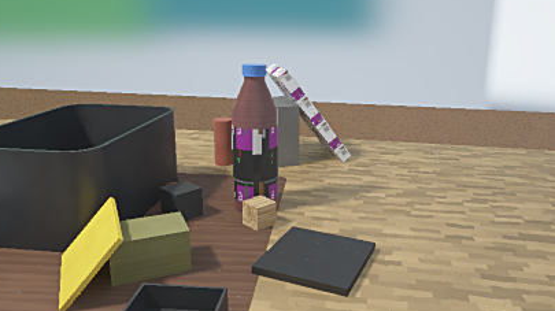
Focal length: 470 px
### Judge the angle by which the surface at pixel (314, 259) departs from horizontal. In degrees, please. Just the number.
0

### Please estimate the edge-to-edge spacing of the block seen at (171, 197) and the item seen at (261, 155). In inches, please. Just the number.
1.7

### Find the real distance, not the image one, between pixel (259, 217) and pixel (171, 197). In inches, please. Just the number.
4.3

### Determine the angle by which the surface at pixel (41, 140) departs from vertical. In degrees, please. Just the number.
0

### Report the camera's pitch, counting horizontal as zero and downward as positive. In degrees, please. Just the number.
17

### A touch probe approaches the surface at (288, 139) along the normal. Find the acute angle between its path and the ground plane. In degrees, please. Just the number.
0

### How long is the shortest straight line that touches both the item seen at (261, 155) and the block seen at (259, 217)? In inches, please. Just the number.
0.3

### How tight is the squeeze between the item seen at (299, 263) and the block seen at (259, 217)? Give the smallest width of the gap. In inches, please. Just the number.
1.2

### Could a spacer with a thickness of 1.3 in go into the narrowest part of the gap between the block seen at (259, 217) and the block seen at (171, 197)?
yes

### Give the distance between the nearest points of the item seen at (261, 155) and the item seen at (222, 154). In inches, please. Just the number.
5.8

